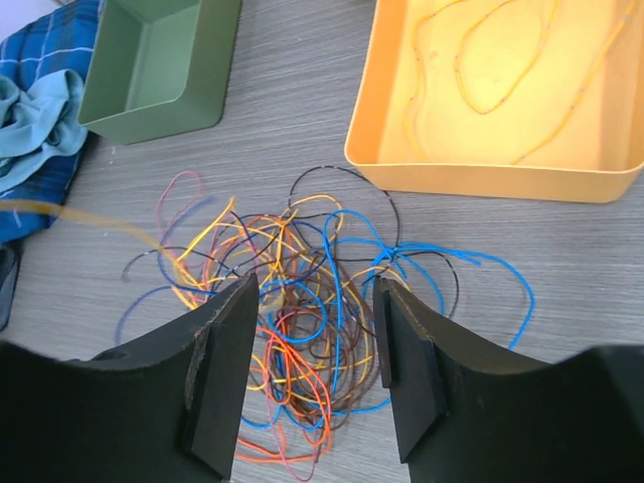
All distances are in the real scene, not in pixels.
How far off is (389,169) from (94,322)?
39.6cm

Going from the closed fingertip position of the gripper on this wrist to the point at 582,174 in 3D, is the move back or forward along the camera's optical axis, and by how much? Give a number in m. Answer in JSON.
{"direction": "forward", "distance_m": 0.072}

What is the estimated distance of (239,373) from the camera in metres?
0.121

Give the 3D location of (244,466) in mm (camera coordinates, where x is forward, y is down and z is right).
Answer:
(332, 191, -68)

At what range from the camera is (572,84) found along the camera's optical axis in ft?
0.937

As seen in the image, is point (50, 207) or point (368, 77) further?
point (50, 207)

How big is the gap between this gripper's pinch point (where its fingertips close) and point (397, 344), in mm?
43

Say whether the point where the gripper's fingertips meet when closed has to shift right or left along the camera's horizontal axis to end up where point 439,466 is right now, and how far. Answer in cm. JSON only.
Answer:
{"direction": "right", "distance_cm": 2.6}

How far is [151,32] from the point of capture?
55.2 cm

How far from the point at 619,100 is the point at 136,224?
479 mm

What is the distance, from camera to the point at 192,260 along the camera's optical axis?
1.358ft

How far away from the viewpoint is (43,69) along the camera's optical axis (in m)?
0.548

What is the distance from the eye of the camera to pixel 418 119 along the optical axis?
33.4 cm

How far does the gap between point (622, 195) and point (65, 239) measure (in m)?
0.609

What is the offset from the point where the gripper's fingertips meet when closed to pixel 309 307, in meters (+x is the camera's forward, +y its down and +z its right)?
(0.188, 0.039, -0.009)

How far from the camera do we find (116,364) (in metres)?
0.062

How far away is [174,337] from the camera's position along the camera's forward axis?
8.6 centimetres

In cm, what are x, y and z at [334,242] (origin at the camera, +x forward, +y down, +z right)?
(34.2, 0.1, 0.9)

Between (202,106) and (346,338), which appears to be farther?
(202,106)

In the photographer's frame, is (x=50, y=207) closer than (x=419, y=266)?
No

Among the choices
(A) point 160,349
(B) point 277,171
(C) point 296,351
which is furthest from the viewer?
(B) point 277,171

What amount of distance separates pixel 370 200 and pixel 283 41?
22.3cm

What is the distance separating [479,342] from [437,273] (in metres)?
0.219

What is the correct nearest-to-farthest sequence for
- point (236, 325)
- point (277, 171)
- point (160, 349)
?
point (160, 349) → point (236, 325) → point (277, 171)

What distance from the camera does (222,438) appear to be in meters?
0.102

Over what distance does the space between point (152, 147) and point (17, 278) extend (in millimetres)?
292

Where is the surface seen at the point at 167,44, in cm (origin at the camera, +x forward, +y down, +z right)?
(52.7, -26.5, -21.1)
